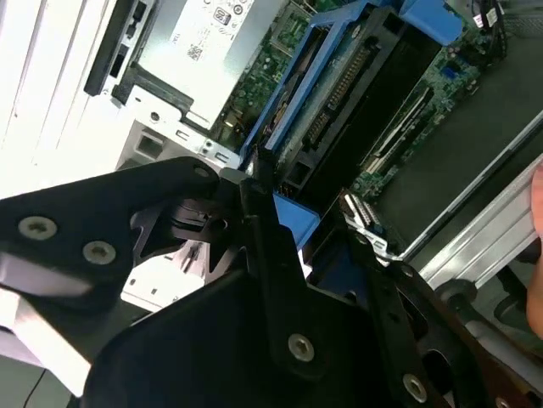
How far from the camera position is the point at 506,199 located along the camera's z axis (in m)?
0.52

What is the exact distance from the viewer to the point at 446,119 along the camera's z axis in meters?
0.43

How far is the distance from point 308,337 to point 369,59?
0.09 meters

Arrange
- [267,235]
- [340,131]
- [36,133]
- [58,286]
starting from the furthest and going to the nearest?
[36,133] > [340,131] > [267,235] > [58,286]

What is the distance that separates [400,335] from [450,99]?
0.43 meters

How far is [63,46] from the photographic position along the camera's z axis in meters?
0.41

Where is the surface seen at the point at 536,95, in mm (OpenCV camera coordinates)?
(243, -97, 303)

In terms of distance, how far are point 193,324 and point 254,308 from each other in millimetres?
15

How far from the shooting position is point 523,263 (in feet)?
3.03

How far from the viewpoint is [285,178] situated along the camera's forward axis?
131 mm

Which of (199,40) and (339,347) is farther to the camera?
(199,40)

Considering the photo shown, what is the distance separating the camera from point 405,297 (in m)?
0.11

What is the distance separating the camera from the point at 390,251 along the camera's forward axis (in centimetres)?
35.3

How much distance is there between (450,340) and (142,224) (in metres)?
0.09

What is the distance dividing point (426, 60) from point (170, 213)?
9.6cm

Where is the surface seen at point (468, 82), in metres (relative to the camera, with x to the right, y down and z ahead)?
(0.247, -0.150, 0.414)

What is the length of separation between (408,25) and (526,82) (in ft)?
1.01

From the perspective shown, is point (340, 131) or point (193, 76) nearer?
point (340, 131)

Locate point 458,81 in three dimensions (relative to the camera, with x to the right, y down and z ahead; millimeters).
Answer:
(235, -151, 416)

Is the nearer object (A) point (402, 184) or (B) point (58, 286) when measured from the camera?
(B) point (58, 286)

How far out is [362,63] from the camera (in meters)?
0.12

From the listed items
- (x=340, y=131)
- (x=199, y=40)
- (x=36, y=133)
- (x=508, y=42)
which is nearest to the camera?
(x=340, y=131)

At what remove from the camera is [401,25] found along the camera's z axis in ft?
0.35
